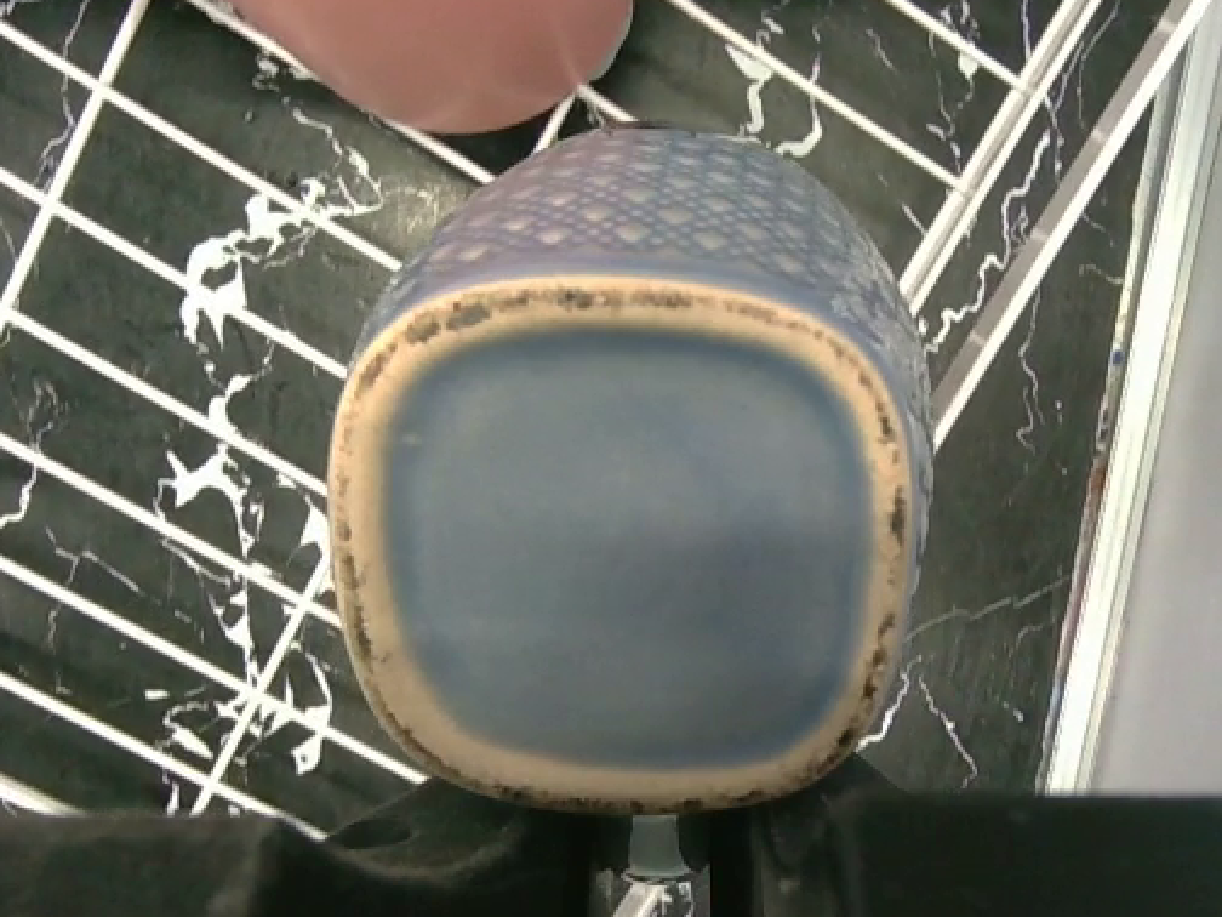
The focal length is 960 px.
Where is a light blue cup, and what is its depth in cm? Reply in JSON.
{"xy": [634, 452], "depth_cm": 7.6}
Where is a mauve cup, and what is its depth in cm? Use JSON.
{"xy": [435, 40], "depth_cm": 15.0}
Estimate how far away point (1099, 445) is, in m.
0.28
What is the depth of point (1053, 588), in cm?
28.4
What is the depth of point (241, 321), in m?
0.25
